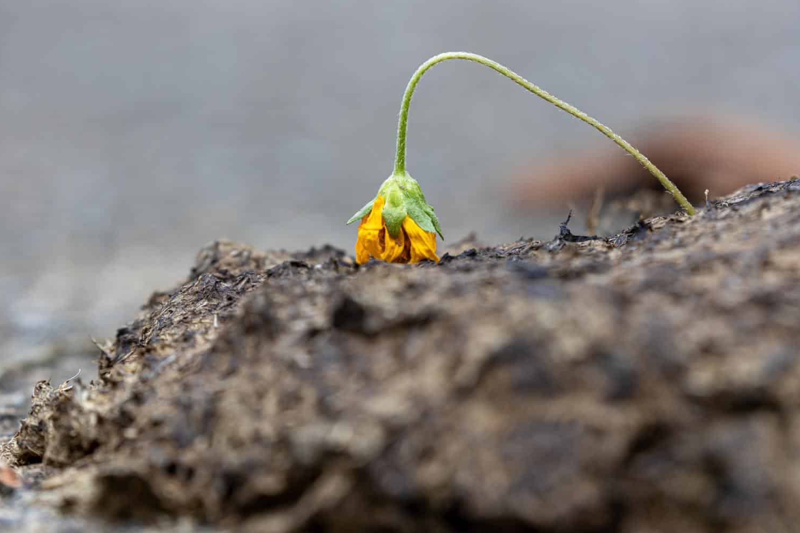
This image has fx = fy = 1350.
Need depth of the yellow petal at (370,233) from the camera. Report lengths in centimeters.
19.3
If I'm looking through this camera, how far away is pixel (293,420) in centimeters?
14.1
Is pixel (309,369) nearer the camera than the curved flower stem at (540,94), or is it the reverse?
pixel (309,369)
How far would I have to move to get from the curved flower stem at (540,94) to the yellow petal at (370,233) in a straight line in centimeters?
3.2
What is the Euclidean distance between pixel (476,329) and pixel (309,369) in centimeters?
1.9
